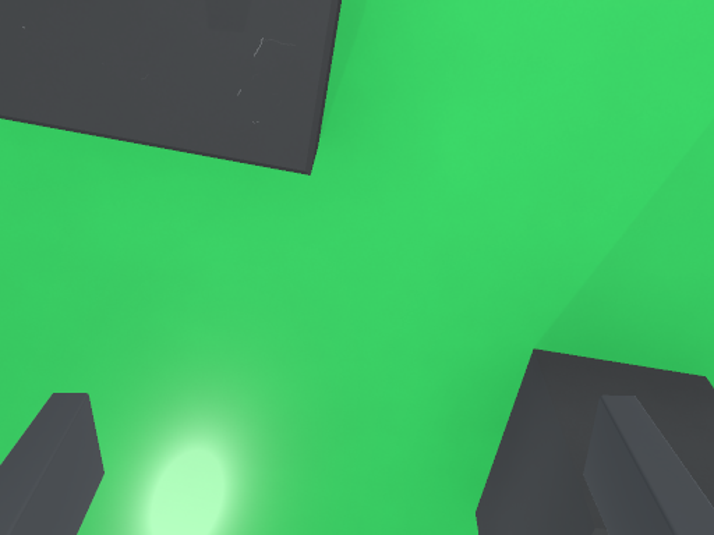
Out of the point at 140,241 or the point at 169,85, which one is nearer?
the point at 169,85

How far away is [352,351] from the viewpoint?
0.743ft

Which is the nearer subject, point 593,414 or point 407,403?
point 593,414

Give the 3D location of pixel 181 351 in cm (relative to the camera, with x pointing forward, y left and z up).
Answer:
(22.9, 5.9, -2.8)

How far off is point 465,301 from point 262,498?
0.113m

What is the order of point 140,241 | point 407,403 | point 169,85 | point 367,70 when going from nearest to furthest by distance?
1. point 169,85
2. point 367,70
3. point 140,241
4. point 407,403

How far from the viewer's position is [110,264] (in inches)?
8.42

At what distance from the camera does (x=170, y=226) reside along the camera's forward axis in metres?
0.207

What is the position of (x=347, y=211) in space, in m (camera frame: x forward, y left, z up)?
(0.203, 0.003, 0.017)

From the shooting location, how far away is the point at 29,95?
0.163 metres

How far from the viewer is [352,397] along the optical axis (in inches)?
9.27

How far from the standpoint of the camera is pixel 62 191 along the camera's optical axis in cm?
20.3

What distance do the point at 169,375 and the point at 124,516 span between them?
2.90 inches

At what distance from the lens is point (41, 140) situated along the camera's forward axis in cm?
19.6

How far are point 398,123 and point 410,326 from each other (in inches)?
2.66

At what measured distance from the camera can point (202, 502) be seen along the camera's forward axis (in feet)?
0.858

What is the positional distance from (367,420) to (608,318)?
0.088m
